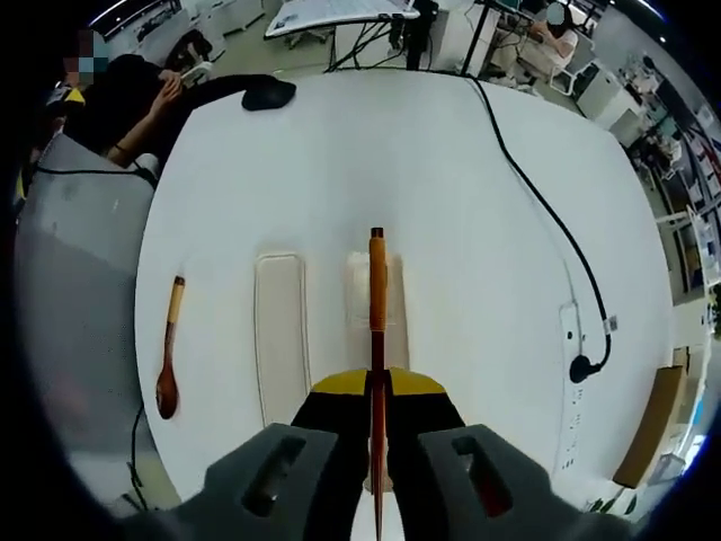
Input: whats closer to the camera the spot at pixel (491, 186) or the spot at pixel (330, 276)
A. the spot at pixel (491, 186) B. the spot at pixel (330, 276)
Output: B. the spot at pixel (330, 276)
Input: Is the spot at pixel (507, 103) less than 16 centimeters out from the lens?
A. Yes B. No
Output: B. No
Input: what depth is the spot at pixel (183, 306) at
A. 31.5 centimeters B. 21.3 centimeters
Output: B. 21.3 centimeters
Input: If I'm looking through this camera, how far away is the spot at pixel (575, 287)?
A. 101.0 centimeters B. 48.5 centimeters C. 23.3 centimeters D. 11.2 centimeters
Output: C. 23.3 centimeters
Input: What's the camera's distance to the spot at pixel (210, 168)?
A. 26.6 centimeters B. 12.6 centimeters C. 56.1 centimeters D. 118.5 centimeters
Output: A. 26.6 centimeters
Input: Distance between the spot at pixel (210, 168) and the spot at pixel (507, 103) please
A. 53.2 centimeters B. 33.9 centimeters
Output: A. 53.2 centimeters
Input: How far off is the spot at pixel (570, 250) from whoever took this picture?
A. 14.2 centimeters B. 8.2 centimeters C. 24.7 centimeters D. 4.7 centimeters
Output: C. 24.7 centimeters
